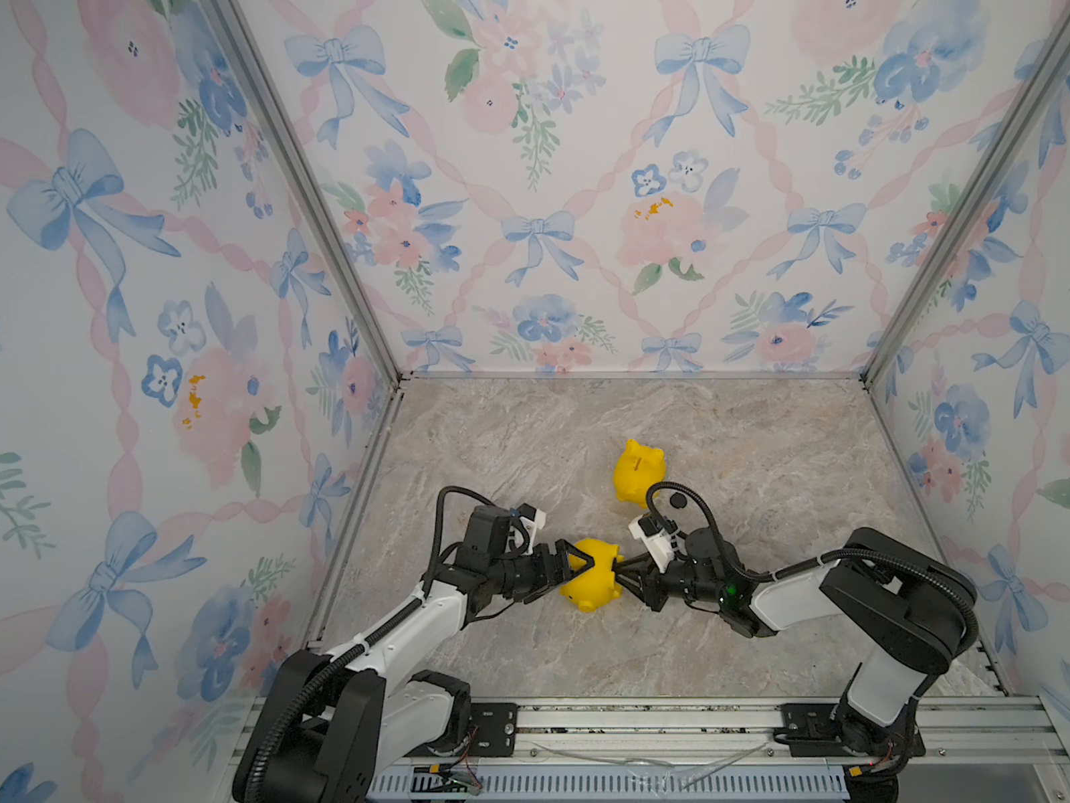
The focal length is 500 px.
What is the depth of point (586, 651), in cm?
84.0
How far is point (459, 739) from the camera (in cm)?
67.7
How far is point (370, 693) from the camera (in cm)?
42.5
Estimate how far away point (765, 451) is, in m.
1.10
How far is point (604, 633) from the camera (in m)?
0.85
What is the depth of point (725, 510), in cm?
100.6
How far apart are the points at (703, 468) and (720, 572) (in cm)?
38.3
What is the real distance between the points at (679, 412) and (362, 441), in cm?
73.7
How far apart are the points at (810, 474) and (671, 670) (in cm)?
50.5
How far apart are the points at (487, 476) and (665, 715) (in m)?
0.56
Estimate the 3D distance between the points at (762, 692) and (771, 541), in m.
0.27
